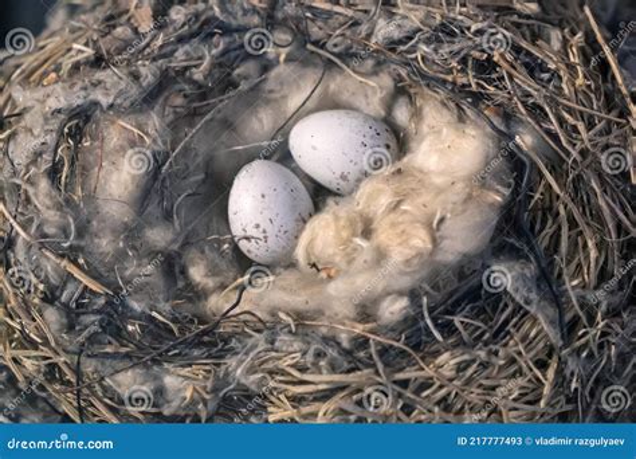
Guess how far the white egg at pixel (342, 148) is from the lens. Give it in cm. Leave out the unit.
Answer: 22.2
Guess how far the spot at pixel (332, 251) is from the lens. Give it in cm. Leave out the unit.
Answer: 22.1
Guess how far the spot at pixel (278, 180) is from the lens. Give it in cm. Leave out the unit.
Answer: 22.4
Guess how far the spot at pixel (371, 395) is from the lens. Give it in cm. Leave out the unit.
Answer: 21.0
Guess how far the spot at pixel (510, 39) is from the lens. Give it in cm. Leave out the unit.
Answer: 21.8
